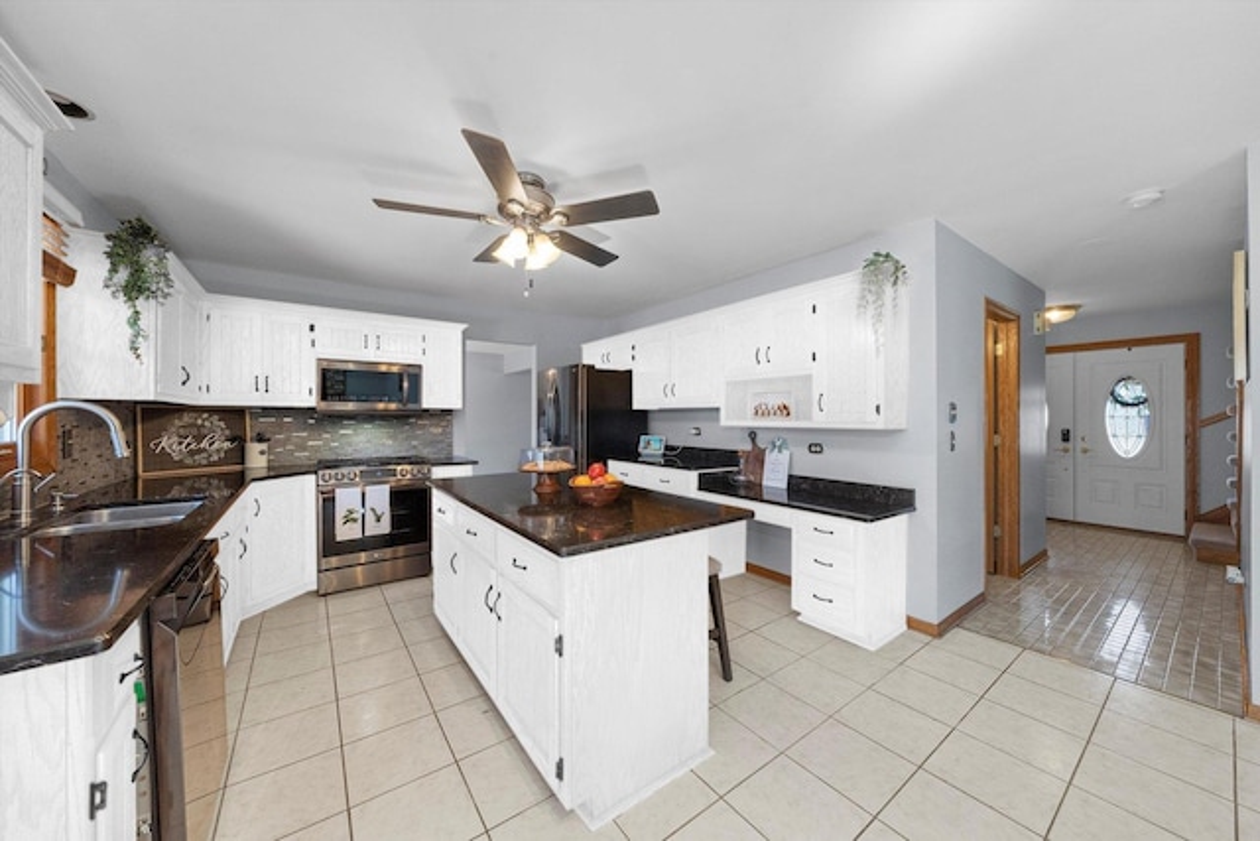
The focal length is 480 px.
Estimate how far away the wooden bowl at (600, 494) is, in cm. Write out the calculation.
Endpoints: (570, 489), (622, 490)
Real size ≈ 22.5 cm
Size in pixels = √((622 − 570)² + (490 − 489)²) = 52 px
Depth = focal length × real size / size in pixels = 480 × 22.5 / 52 = 207.7 cm
